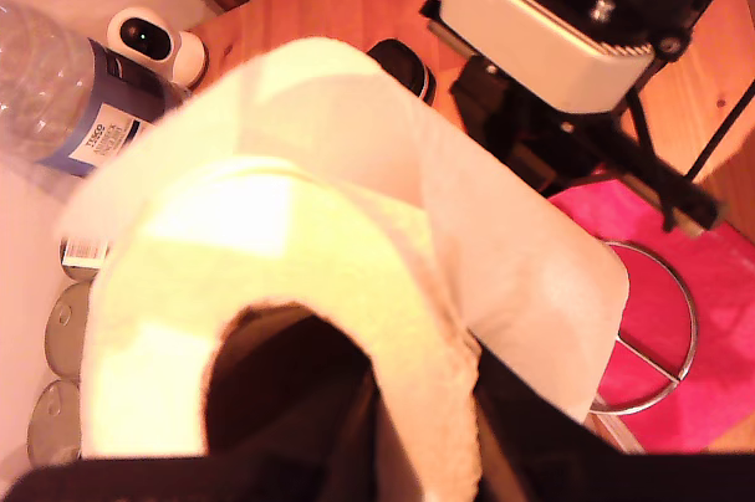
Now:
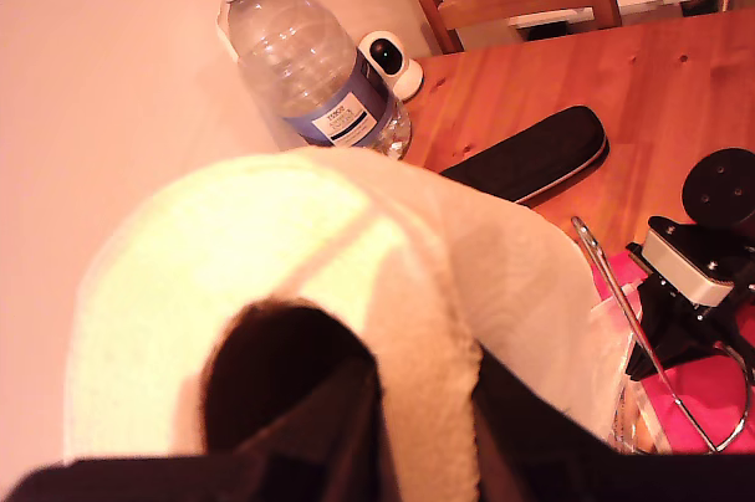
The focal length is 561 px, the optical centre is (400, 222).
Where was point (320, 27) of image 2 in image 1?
[24, 37]
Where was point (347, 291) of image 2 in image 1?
moved
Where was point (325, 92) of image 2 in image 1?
[75, 113]
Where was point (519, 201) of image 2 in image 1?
hidden
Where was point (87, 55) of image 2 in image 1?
out of view
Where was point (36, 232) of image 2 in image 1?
out of view
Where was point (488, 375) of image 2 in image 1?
on the gripper
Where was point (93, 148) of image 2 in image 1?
out of view
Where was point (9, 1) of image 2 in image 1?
out of view
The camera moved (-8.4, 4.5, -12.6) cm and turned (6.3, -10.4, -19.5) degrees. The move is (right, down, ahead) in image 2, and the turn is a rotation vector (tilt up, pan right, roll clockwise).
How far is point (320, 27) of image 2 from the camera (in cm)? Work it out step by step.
Match in image 1: (24, 37)
Lens distortion: small
Without the rotation = (24, 37) rotated by (-6.3, 10.4, 19.5) degrees = (227, 31)
Shift in x = 227 - 320 = -93 px
Pixels from centre = 227 - 400 = -173 px
Depth = (focal length * move right - pixels from centre * move ahead) / shift = (561 * (-8.4) - (-173) * (-12.6)) / (-93) = (-4712.4 - 2179.8) / (-93) = -6892.2 / (-93) = 74.1 cm
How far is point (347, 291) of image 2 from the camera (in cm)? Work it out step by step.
Match in image 1: it moved, so can't triangulate
Depth ~ 10.4 cm
